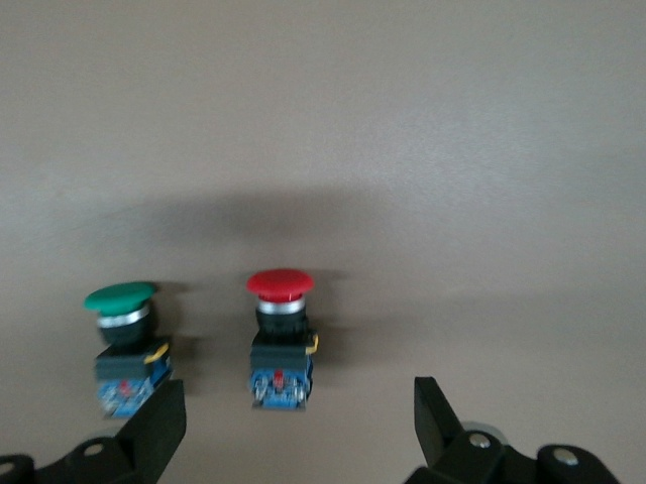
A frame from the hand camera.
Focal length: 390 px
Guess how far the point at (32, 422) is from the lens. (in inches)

Approximately 10.7 inches.

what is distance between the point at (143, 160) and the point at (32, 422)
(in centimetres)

Approximately 20.3 centimetres.

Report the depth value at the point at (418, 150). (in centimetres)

Approximately 22.9 centimetres.

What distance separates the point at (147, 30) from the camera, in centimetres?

Approximately 23.2 centimetres.

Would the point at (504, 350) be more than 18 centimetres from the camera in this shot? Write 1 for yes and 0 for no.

1

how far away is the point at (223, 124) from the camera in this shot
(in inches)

Approximately 9.3 inches.

